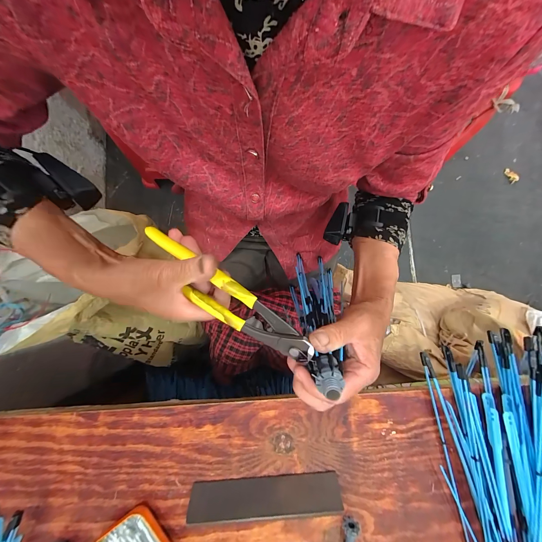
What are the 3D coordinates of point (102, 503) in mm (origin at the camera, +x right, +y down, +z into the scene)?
(-225, 310, 308)

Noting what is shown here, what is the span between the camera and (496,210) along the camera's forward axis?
1.21m

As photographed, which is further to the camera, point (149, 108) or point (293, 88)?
point (149, 108)

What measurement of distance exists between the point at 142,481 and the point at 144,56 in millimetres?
467

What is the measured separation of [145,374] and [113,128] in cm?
94.6

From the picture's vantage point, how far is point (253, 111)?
0.18m

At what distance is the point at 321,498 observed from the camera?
0.968 ft

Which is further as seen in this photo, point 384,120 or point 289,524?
point 289,524

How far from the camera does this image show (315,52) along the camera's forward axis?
12.3 cm

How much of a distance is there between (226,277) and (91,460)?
328 millimetres

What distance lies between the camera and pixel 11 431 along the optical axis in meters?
0.31

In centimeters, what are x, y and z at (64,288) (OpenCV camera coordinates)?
(-51.4, 4.3, 57.4)

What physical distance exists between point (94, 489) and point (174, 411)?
0.472ft

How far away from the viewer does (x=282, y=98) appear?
16.9 cm

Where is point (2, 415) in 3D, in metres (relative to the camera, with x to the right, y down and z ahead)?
(-0.374, 0.201, 0.322)

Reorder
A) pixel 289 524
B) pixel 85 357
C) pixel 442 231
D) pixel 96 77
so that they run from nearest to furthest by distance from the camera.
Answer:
pixel 96 77 → pixel 289 524 → pixel 85 357 → pixel 442 231

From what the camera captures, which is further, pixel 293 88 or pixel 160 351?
pixel 160 351

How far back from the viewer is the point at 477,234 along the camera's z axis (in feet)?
3.90

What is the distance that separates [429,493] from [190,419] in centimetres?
34.1

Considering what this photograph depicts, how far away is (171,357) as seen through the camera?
82.9 centimetres

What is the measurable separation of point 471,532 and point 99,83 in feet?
2.09

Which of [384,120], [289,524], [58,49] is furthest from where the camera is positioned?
[289,524]

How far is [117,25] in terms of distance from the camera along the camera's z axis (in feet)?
0.49
